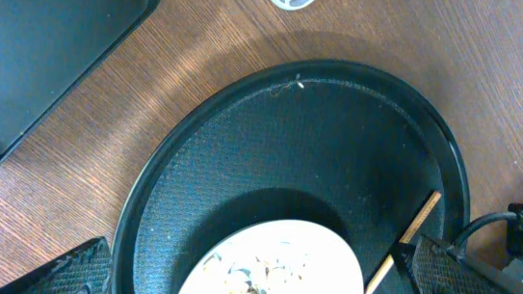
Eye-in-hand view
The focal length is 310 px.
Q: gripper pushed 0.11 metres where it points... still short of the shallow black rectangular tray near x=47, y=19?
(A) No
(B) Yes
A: B
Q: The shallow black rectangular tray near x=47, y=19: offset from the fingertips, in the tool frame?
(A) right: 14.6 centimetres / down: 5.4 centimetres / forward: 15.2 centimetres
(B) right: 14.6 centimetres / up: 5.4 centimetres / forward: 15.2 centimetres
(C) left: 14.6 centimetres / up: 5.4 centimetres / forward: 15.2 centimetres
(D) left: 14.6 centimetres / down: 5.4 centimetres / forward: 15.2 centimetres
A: C
